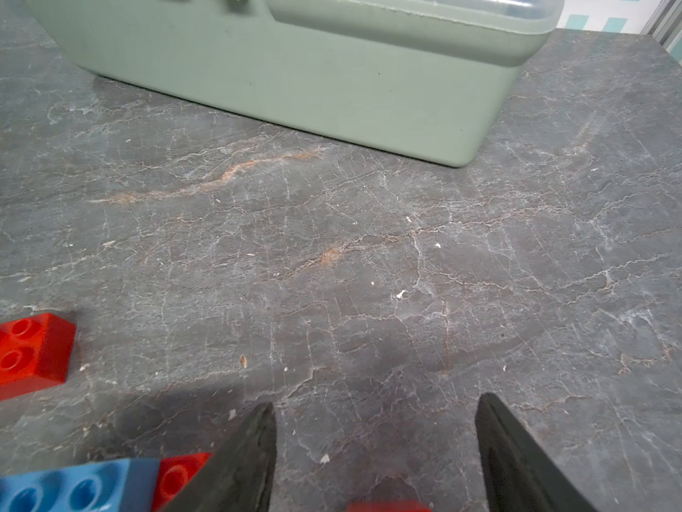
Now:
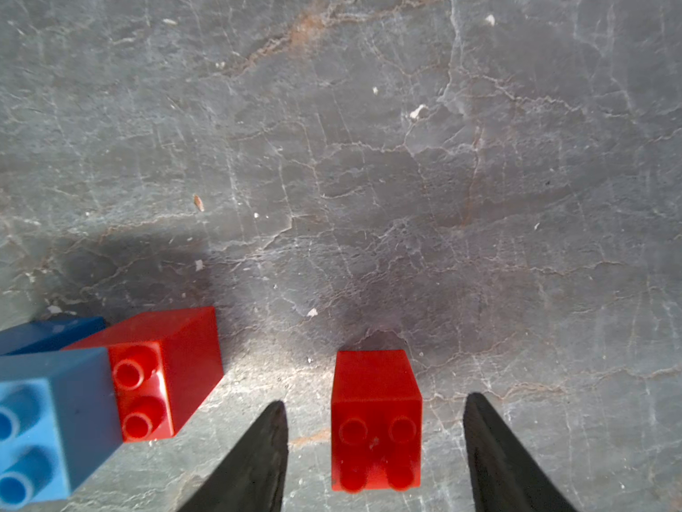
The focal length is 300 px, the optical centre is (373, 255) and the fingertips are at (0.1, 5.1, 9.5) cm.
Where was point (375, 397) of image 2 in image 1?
[386, 511]
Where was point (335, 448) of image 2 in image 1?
out of view
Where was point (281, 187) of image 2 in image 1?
[306, 347]
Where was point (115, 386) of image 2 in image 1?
[158, 495]
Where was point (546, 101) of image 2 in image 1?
[484, 284]
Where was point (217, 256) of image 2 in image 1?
[249, 405]
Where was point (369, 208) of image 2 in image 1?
[372, 360]
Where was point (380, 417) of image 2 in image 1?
out of view
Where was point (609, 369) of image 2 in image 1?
out of view
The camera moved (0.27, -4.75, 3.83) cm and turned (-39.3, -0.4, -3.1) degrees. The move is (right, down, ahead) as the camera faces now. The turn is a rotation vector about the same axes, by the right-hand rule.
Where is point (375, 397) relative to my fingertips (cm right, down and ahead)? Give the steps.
Same point in image 1: (386, 511)
Lens distortion: small
With the camera's turn undone = (386, 511) rotated by (39.3, 0.4, 3.1) degrees = (379, 262)
Shift in y = 262 - 397 = -135 px
Pixels from centre = 262 - 255 = 7 px
Depth = (focal length * move down - pixels from centre * move ahead) / shift = (300 * (-4.75) - 7 * 3.83) / (-135) = (-1425 - 26.81) / (-135) = -1451.81 / (-135) = 10.8 cm
Right of the camera ≈ 0.1 cm
Down from the camera ≈ 4.7 cm
Offset = (right, down, depth) - fingertips = (0.1, 4.7, 10.8) - (0.1, 5.1, 9.5) = (0.0, -0.4, 1.3) cm
Between the fingers? maybe
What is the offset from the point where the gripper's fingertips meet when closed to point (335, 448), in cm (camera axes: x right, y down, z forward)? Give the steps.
Same point in image 1: out of view, so can't triangulate
Estimated depth ≈ 9.8 cm
Right of the camera ≈ -1.2 cm
Down from the camera ≈ 5.9 cm
Offset = (right, down, depth) - fingertips = (-1.2, 5.9, 9.8) - (0.1, 5.1, 9.5) = (-1.3, 0.8, 0.3) cm
Between the fingers? yes
